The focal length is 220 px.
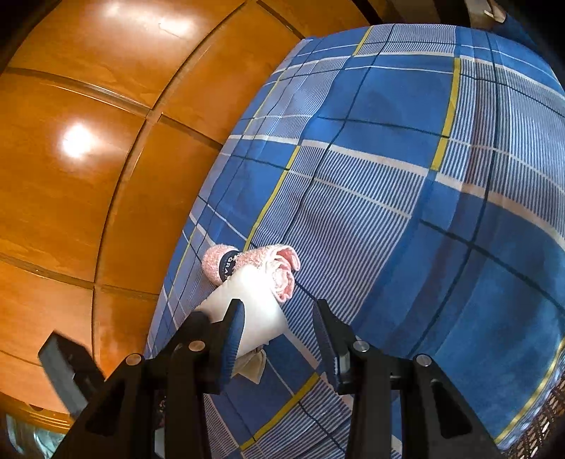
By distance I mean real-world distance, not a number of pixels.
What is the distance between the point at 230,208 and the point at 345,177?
0.177 metres

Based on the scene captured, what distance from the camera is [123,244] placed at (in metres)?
0.389

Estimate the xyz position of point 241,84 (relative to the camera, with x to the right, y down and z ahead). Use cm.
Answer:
(-7.8, -34.4, 36.6)

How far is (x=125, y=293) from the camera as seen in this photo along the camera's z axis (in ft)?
1.421

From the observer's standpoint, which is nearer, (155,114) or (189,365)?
(189,365)

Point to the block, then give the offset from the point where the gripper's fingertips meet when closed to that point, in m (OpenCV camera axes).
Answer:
(254,300), offset (-0.019, 0.004, 0.028)

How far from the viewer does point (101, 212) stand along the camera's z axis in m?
0.333

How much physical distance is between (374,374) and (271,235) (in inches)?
7.30

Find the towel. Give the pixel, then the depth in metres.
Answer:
(261, 261), 0.175 metres

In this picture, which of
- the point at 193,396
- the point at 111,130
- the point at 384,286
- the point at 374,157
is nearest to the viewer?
the point at 193,396

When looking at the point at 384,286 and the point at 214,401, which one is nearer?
the point at 384,286

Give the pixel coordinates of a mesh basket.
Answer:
(540,423)

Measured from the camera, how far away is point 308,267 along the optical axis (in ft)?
0.622

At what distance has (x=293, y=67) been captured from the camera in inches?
11.88

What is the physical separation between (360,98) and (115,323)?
694 millimetres

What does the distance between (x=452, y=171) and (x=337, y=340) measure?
14.2 cm

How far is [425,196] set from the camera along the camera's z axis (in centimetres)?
12.8

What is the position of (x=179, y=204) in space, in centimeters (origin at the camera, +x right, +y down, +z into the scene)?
(-21.0, -8.8, 42.6)

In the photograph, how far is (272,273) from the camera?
172 mm

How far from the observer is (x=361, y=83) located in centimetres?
18.9
